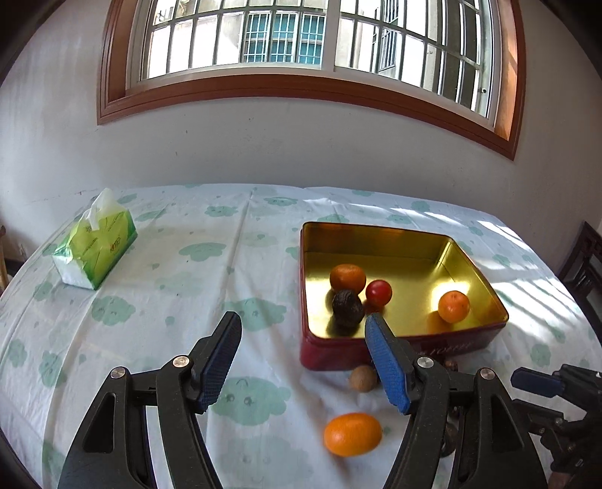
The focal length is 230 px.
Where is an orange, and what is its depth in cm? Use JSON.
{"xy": [354, 433], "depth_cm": 11.7}
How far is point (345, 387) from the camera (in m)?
0.172
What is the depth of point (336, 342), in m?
0.159
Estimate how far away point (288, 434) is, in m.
0.136
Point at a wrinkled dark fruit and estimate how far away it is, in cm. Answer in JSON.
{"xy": [348, 309], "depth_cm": 21.2}
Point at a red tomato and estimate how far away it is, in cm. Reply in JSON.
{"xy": [379, 292], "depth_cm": 24.0}
